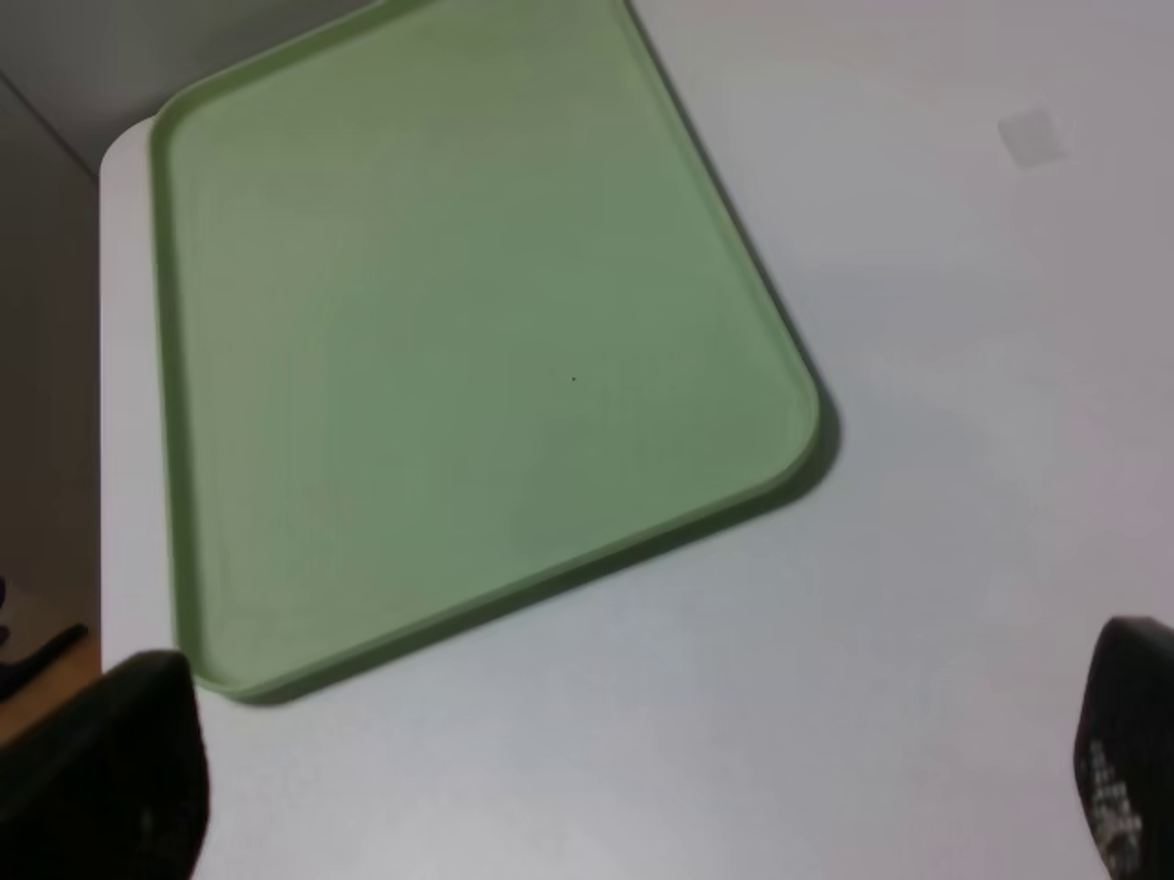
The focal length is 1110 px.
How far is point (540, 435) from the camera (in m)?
0.44
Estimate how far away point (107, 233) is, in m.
0.60
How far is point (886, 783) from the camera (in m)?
0.34
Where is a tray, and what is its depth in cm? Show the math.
Pixel: (457, 329)
Edge pixels: (163, 419), (719, 197)
Span in the image = sqrt((719 - 163)^2 + (419 - 197)^2) = 599 px
Real span: about 26.6 cm
Distance = focal length * real span / span in the image = 1110 * 26.6 / 599 = 49.3 cm
